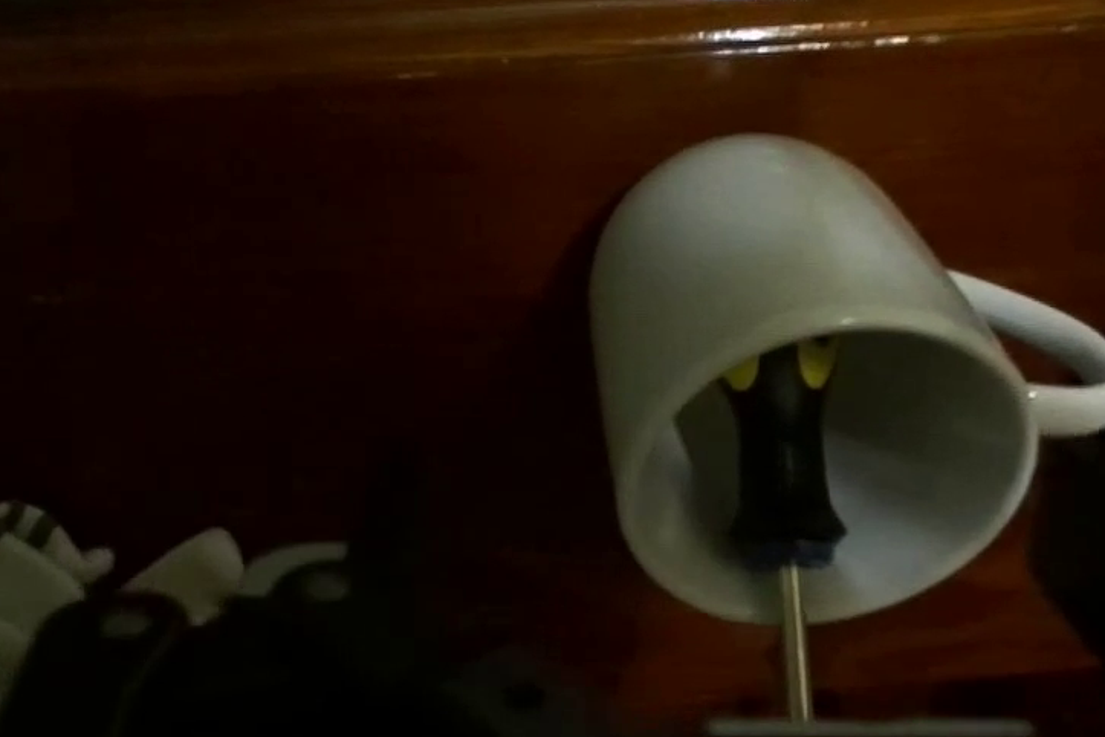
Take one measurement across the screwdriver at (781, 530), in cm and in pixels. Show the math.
Actual size: about 2.4 cm
Edge pixels: (729, 534), (842, 527)
Size in pixels = sqrt((842 - 729)^2 + (534 - 527)^2) = 113 px
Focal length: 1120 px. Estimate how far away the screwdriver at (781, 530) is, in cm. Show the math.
Depth = focal length * actual size / size in pixels = 1120 * 2.4 / 113 = 23.8 cm
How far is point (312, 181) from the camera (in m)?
0.283
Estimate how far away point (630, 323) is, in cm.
23.9
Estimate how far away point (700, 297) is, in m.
0.221
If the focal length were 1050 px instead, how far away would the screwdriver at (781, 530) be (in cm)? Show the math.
Depth = focal length * actual size / size in pixels = 1050 * 2.4 / 113 = 22.3 cm
